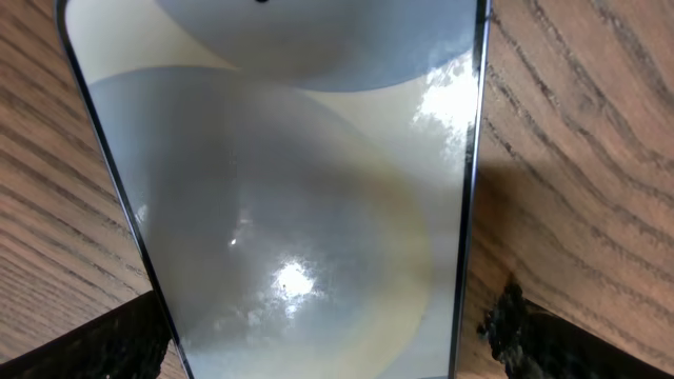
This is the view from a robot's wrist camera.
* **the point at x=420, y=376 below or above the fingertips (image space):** below
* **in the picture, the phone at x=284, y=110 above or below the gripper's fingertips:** above
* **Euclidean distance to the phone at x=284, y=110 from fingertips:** 0.058 m
